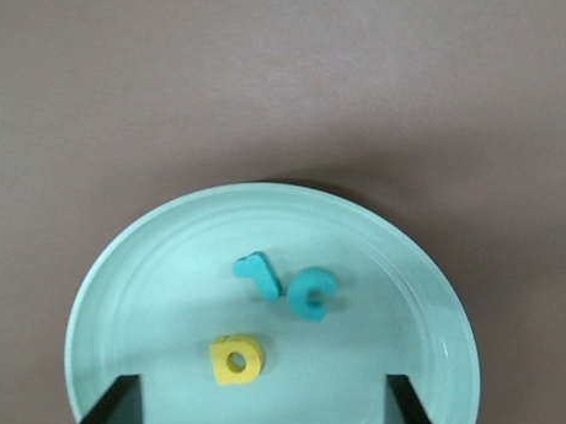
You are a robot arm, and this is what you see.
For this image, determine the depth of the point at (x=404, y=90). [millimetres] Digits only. 213
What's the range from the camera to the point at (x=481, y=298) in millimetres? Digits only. 229
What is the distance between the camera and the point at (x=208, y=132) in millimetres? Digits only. 227
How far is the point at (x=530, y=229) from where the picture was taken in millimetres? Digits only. 219
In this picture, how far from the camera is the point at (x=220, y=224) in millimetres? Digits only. 226
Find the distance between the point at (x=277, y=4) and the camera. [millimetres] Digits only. 212
